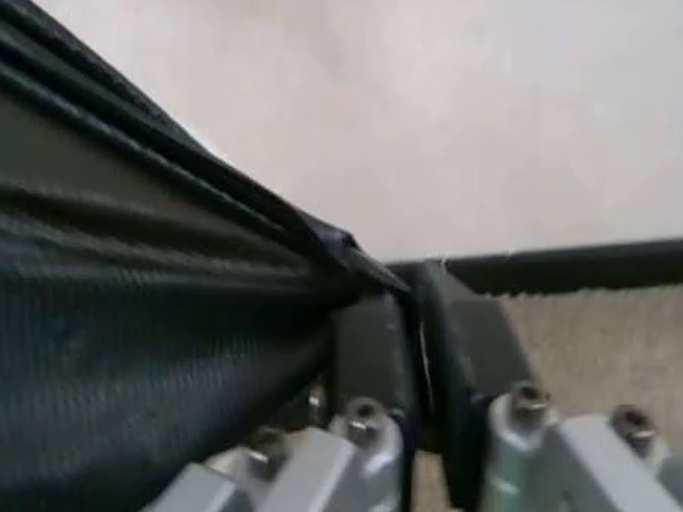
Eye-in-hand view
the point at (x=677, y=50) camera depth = 399mm
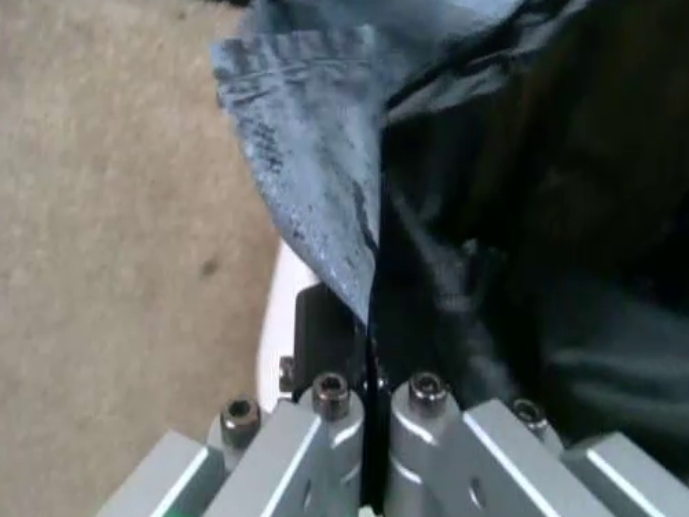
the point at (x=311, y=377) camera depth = 98mm
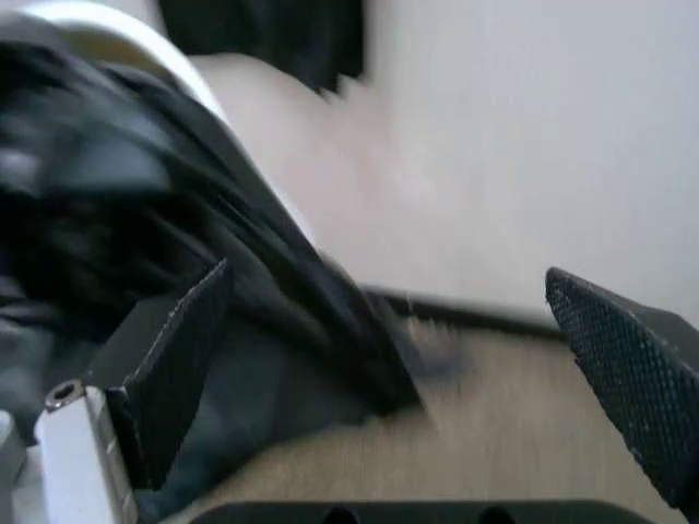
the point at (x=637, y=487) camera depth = 547mm
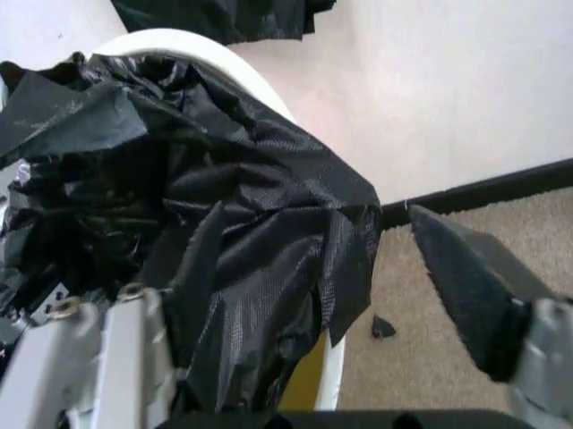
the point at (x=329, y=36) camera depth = 442mm
